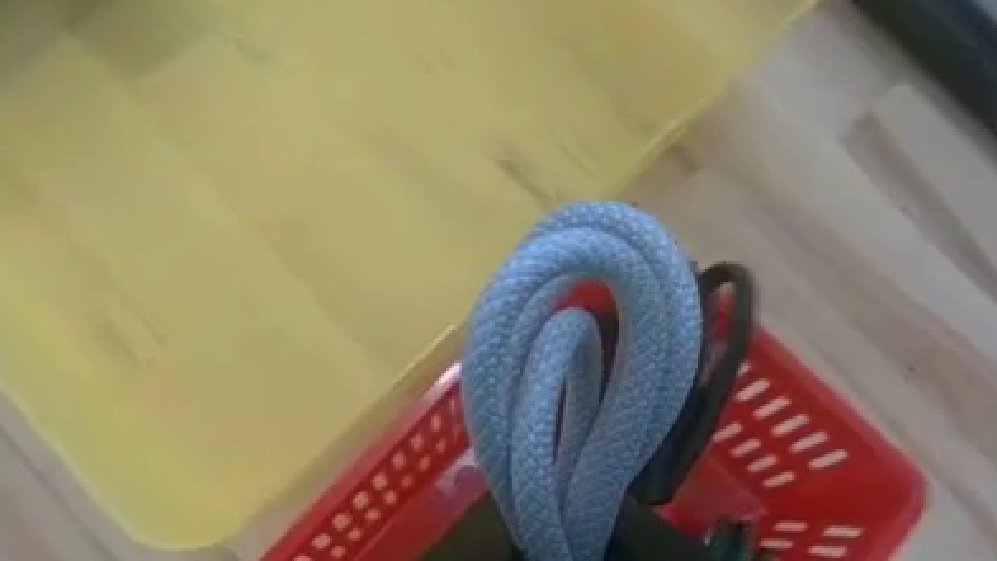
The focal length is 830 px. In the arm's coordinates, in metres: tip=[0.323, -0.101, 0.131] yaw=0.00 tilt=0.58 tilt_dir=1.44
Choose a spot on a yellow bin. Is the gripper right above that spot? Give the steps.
Yellow bin: at (196, 140)
Spot straight below the gripper: (556, 516)
Gap right in the image ≈ -0.093 m
Gap up in the image ≈ 0.129 m
Image right, in the arm's axes = (cos(yaw), sin(yaw)) = (cos(0.00), sin(0.00)) = (1.000, 0.000)
Image up, in the arm's axes = (-sin(yaw), cos(yaw)) = (0.000, 1.000)
Move = gap right × image right + gap up × image up = -0.093 × (1.000, 0.000) + 0.129 × (0.000, 1.000) = (-0.093, 0.129) m
Goal = tip + move = (0.323, -0.101) + (-0.093, 0.129) = (0.230, 0.028) m
Distance to move = √((-0.093)² + 0.129²) = 0.159 m
Lined up (within 0.02 m)? 0.159 ≥ 0.02, so no
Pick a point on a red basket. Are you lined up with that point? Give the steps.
Red basket: at (797, 473)
Spot straight below the gripper: (556, 516)
Gap right in the image ≈ 0.095 m
Gap up in the image ≈ 0.019 m
Image right, in the arm's axes = (cos(yaw), sin(yaw)) = (cos(0.00), sin(0.00)) = (1.000, 0.000)
Image up, in the arm's axes = (-sin(yaw), cos(yaw)) = (0.000, 1.000)
Move = gap right × image right + gap up × image up = 0.095 × (1.000, 0.000) + 0.019 × (0.000, 1.000) = (0.095, 0.019) m
Goal = tip + move = (0.323, -0.101) + (0.095, 0.019) = (0.418, -0.082) m
Distance to move = √(0.095² + 0.019²) = 0.097 m
Lined up (within 0.02 m)? 0.097 ≥ 0.02, so no
